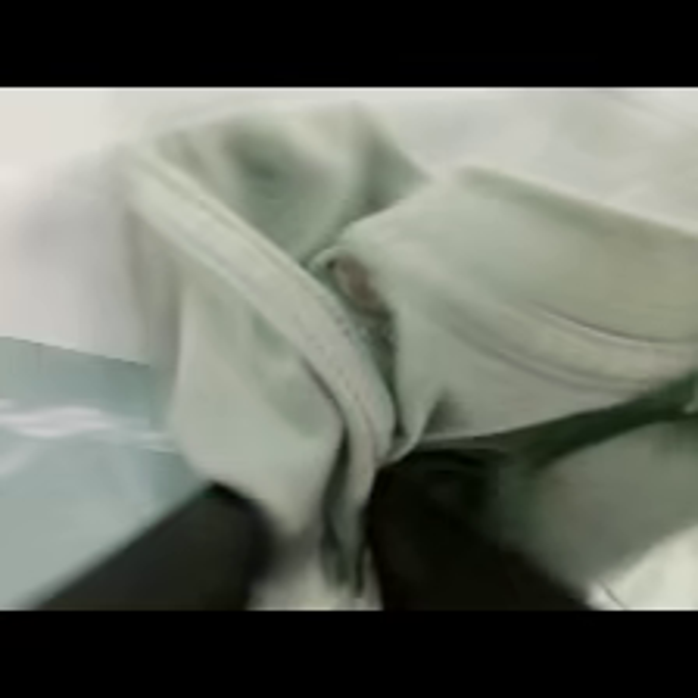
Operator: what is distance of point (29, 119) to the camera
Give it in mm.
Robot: 173
